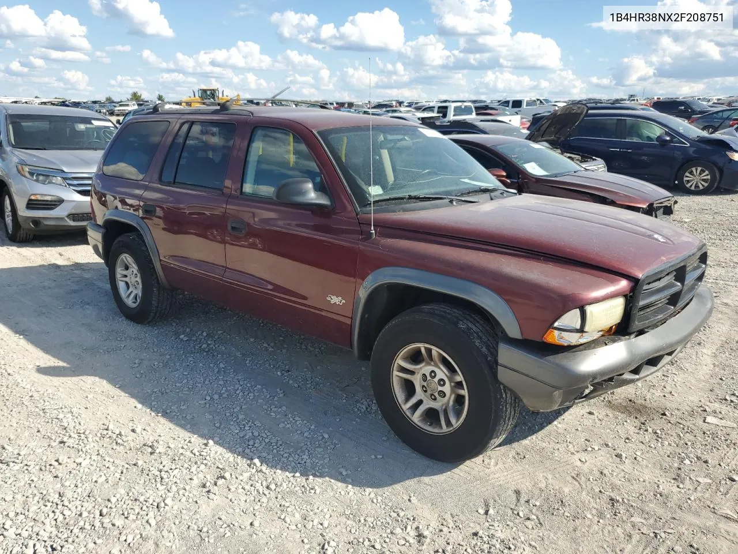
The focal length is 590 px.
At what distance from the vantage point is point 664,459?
326 centimetres

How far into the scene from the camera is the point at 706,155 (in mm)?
11969

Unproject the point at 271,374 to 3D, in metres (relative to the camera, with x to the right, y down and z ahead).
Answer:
(-0.72, 0.72, 4.35)

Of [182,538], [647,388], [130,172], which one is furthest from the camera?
[130,172]

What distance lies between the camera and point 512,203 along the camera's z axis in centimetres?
387

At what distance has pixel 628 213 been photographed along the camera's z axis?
3.91 metres

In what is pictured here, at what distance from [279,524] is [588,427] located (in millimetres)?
1962

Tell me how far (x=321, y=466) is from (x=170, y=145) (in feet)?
9.63

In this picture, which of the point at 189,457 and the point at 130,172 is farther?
the point at 130,172

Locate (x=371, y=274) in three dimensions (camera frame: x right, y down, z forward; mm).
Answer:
(11, -11, 3348)

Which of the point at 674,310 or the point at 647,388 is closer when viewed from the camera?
the point at 674,310

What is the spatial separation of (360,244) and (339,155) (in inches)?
26.1

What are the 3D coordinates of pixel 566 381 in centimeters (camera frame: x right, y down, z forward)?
(91, 48, 271)

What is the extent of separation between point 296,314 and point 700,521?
8.16 ft

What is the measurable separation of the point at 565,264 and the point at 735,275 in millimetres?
4779

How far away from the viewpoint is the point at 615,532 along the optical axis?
2.72 m

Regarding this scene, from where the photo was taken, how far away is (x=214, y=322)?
17.7ft

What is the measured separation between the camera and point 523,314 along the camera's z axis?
2768 millimetres

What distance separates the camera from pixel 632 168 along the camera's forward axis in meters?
12.4

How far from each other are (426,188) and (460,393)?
1.39 m

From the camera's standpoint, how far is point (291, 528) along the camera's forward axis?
9.09 ft

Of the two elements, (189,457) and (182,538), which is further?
(189,457)

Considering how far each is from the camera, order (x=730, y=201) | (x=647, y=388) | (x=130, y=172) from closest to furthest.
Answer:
(x=647, y=388) → (x=130, y=172) → (x=730, y=201)
